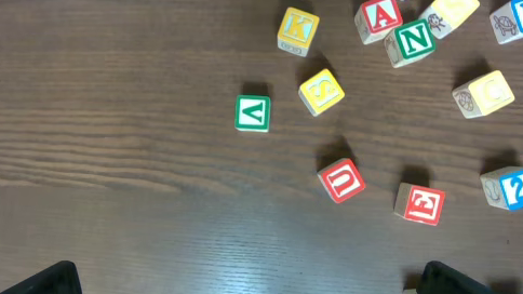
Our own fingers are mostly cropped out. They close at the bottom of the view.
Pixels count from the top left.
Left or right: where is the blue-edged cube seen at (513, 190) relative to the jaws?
Right.
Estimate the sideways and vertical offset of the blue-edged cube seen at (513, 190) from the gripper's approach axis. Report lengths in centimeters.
23.0 centimeters to the right, 8.4 centimeters down.
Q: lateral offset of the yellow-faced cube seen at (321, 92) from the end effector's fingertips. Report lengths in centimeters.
6.7 centimeters to the right.
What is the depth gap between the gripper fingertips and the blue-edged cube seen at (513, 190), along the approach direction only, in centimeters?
~18.5 centimeters.
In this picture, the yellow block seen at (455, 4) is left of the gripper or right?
Right.
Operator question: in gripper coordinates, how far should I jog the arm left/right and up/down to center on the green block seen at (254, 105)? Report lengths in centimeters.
0.8 centimeters to the right, 2.5 centimeters down.
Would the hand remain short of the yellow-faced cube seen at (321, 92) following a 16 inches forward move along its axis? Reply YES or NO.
NO.
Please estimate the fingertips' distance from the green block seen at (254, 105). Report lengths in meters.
~0.237 meters.
